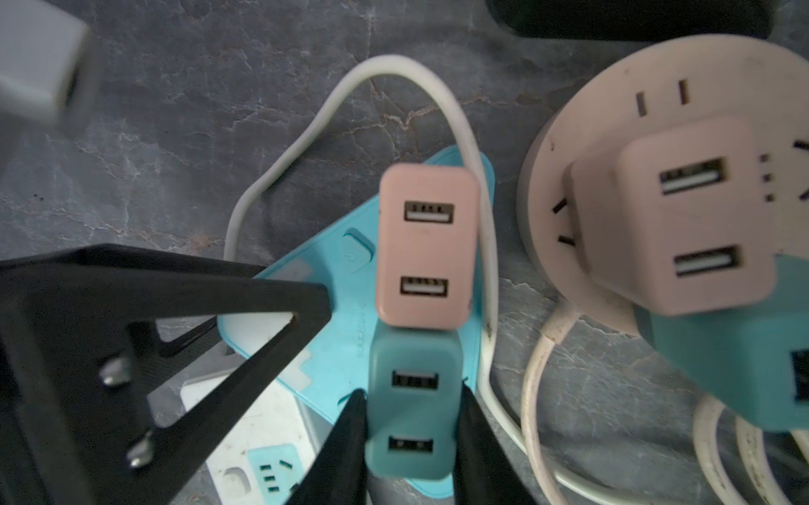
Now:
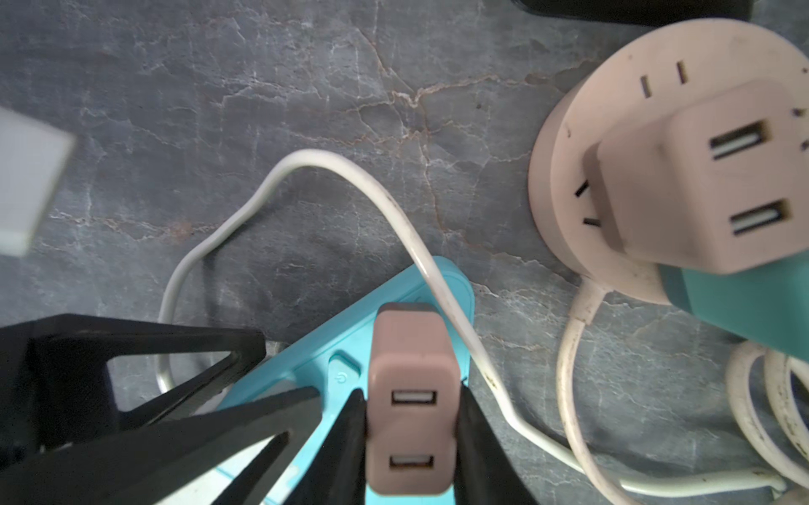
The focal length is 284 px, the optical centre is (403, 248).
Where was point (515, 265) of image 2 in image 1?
[505, 287]
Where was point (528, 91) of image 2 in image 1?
[519, 111]
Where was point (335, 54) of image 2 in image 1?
[331, 80]
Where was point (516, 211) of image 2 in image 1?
[506, 233]
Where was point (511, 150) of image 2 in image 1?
[501, 172]
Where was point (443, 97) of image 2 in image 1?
[433, 119]
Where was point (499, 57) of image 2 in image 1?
[490, 78]
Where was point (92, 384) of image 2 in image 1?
moved
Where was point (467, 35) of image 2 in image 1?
[458, 56]
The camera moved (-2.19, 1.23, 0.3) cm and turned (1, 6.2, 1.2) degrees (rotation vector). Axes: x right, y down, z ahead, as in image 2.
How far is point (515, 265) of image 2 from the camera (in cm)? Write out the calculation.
Same point in image 1: (505, 287)
Lens distortion: small
Corrected for the turn = (505, 287) rotated by (-1, -6.2, -1.2) degrees = (472, 289)
Shift in x = 472 - 515 = -43 px
Pixels from centre = 472 - 403 = 69 px
Depth = (focal length * move right - pixels from centre * move ahead) / shift = (284 * (-2.19) - 69 * 0.3) / (-43) = (-621.96 - 20.7) / (-43) = -642.66 / (-43) = 14.9 cm
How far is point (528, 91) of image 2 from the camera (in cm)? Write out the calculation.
Same point in image 1: (519, 111)
Lens distortion: small, but non-square pixels can throw off triangulation
Depth by eye ~ 13.8 cm
